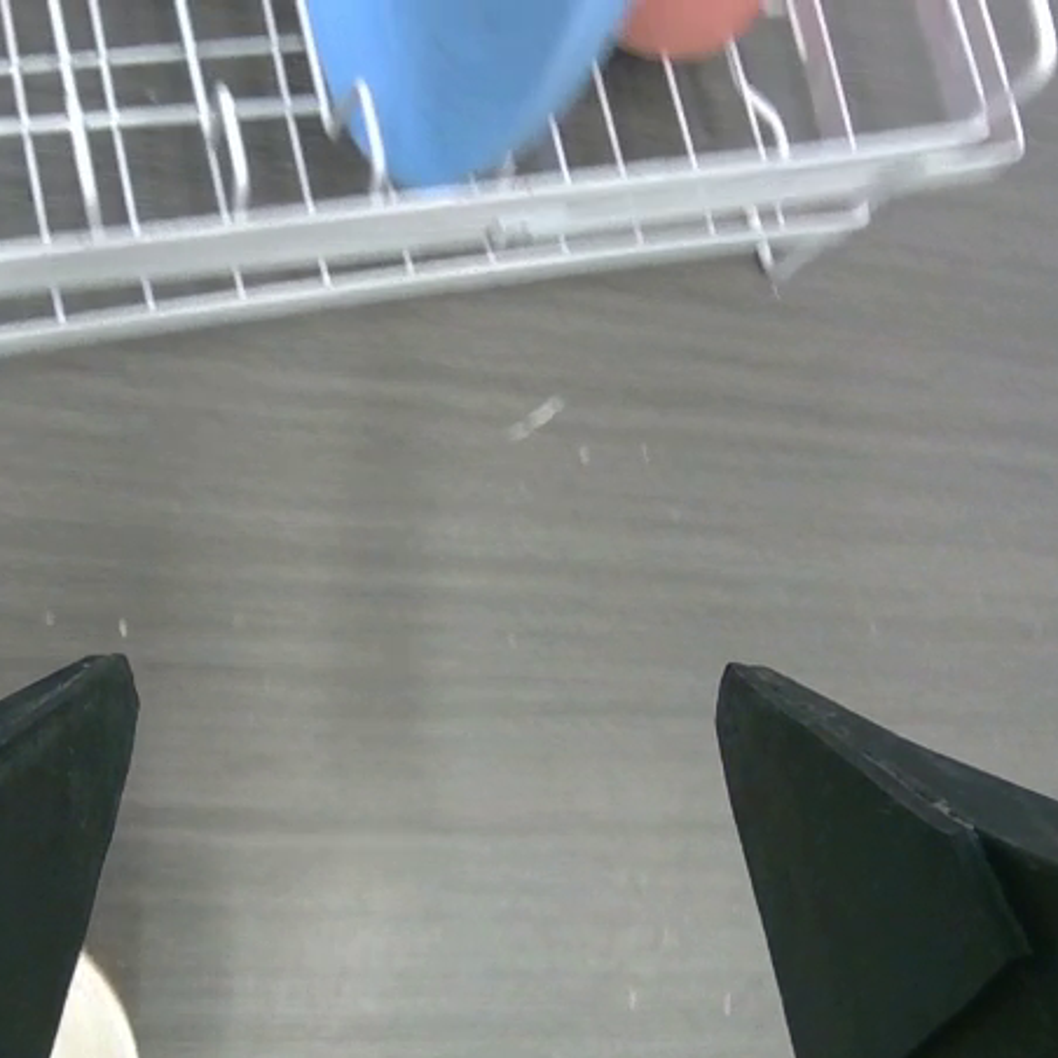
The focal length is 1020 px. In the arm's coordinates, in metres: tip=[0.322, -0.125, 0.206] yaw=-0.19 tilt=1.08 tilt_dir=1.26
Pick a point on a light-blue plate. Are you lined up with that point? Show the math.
Light-blue plate: pixel (471, 69)
Spot straight below the gripper: (303, 732)
Error right in the image ≈ 0.022 m
Error up in the image ≈ 0.145 m
Image right, in the arm's axes = (cos(yaw), sin(yaw)) = (cos(-0.19), sin(-0.19)) = (0.982, -0.189)
Image up, in the arm's axes = (-sin(yaw), cos(yaw)) = (0.189, 0.982)
Move = error right · image right + error up · image up = 0.022 · (0.982, -0.189) + 0.145 · (0.189, 0.982) = (0.049, 0.138) m
New position = tip + move = (0.322, -0.125) + (0.049, 0.138) = (0.371, 0.013) m
Length of the move = √(0.049² + 0.138²) = 0.146 m
Lined up (within 0.02 m)? 0.146 ≥ 0.02, so no
